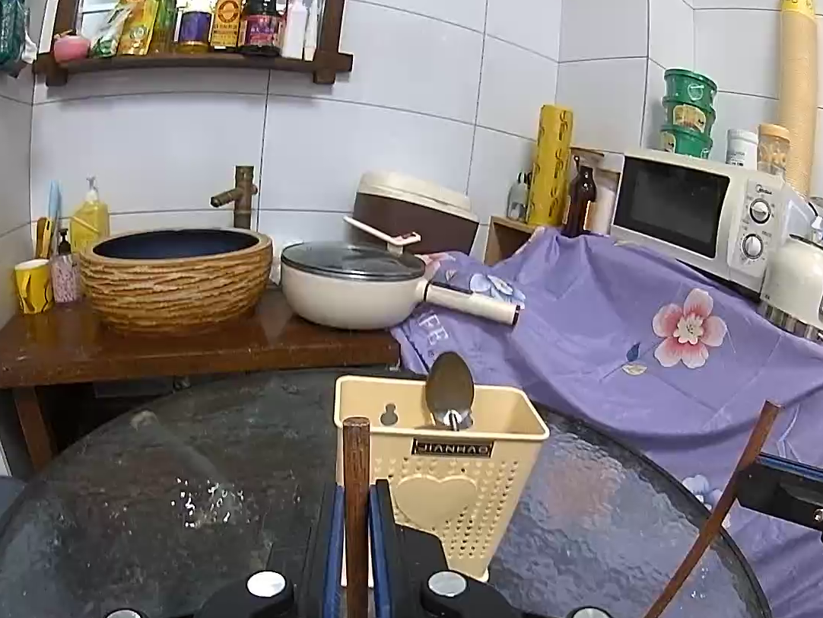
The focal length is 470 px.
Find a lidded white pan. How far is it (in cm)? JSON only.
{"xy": [351, 283], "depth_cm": 79.2}
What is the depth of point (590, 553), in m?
0.394
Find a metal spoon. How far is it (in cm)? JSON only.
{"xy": [449, 389], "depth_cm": 34.1}
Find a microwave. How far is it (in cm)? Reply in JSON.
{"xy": [693, 208], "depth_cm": 77.7}
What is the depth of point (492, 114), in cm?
118.8
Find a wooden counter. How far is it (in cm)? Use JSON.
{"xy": [179, 346], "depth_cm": 74.6}
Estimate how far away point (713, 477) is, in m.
0.601
